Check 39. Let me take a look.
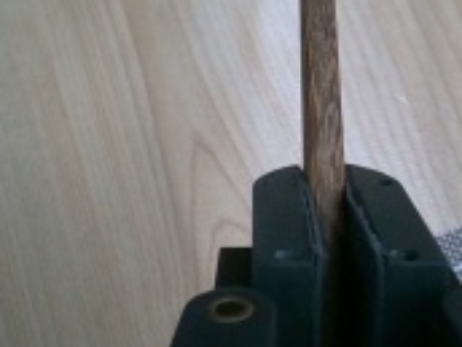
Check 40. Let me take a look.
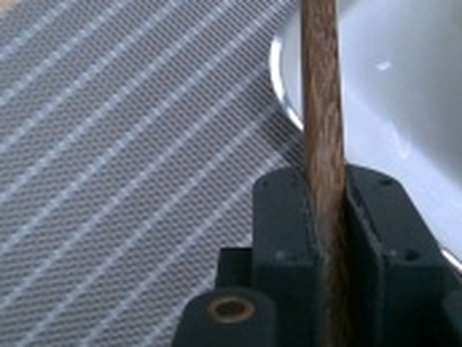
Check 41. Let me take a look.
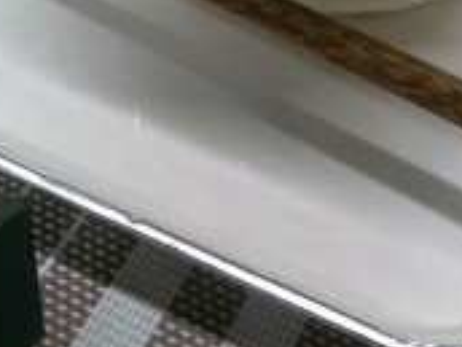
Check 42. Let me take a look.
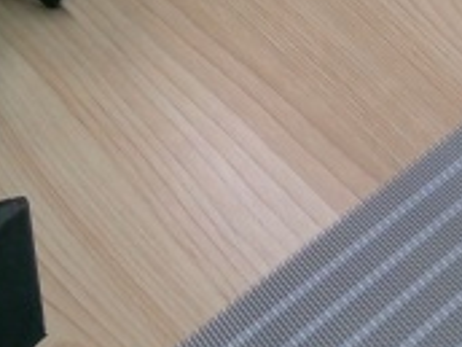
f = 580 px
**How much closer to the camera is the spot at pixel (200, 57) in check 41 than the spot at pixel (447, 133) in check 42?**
0.107 m

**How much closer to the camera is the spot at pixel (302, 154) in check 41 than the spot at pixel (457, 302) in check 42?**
0.082 m

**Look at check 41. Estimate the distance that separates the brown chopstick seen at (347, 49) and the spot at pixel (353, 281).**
0.041 m

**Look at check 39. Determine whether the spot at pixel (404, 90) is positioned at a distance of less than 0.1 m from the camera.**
no

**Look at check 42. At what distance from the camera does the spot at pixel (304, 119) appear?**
0.249 m

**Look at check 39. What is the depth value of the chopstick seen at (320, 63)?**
0.120 m

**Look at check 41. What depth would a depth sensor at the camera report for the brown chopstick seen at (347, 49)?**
0.100 m

